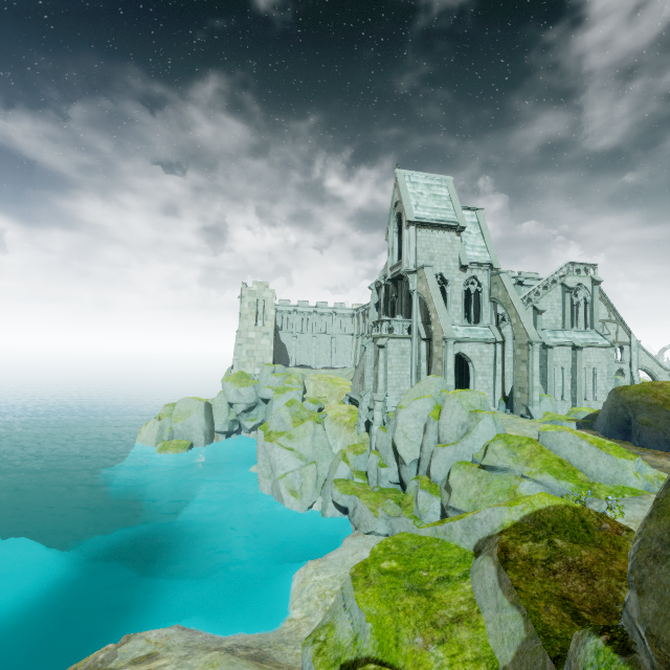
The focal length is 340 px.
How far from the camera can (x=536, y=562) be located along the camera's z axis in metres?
4.42

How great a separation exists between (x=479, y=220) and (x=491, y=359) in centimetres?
1325

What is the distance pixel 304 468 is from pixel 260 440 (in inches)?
210

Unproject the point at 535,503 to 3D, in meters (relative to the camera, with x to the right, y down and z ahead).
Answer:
(3.18, 2.67, 5.32)

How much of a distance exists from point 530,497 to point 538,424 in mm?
20445

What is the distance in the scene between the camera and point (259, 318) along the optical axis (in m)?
48.5

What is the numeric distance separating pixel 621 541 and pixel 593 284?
35654 millimetres

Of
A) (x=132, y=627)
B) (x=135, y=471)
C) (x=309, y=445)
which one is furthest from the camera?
(x=135, y=471)

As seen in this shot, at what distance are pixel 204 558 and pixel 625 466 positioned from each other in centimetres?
2503

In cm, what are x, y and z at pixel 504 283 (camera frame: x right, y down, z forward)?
(1401, -429, 2775)

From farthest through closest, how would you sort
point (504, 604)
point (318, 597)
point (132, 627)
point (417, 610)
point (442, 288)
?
point (442, 288)
point (132, 627)
point (318, 597)
point (417, 610)
point (504, 604)

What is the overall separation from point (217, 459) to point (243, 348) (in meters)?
15.0

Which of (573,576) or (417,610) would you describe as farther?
(417,610)

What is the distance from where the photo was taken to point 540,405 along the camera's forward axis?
25.1 metres

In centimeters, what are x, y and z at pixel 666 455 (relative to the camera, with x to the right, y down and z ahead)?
(1598, 583, 1616)

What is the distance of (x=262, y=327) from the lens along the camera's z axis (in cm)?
4850

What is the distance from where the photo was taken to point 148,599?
18.2 meters

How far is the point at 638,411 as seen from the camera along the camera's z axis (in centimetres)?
1855

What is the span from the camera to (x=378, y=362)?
2775 cm

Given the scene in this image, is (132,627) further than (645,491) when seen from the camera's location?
Yes

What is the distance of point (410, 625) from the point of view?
434 centimetres

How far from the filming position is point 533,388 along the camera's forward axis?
80.4ft
